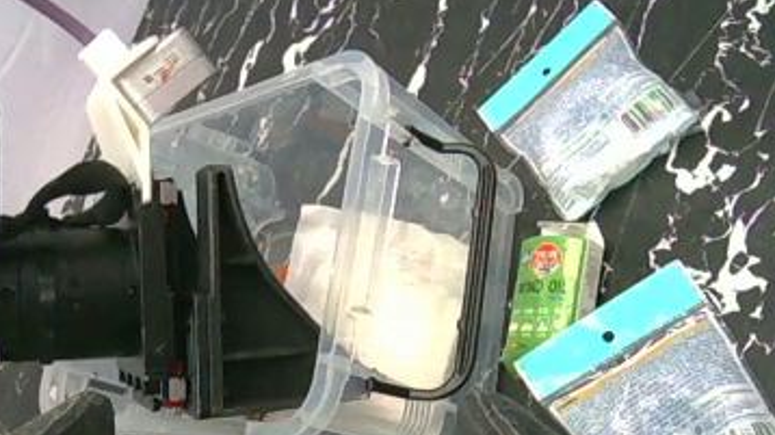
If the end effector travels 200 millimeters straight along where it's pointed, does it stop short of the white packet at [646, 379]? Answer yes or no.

no

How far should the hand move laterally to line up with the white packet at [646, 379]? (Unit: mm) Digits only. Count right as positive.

135

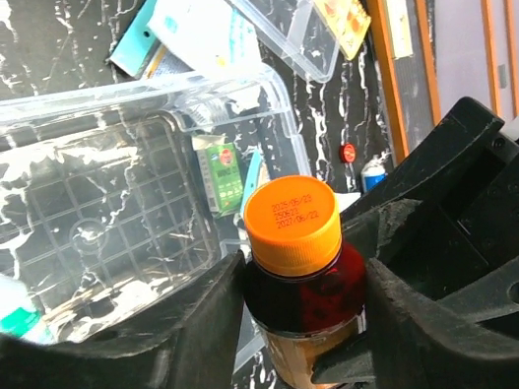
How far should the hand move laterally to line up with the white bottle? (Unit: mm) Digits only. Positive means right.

-153

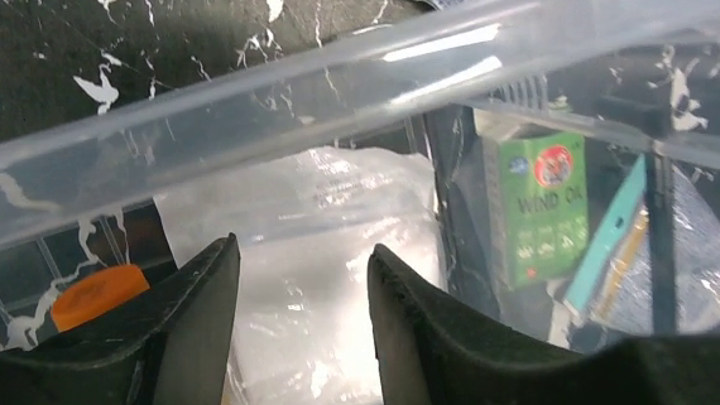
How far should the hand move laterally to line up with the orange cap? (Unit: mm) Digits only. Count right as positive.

-57

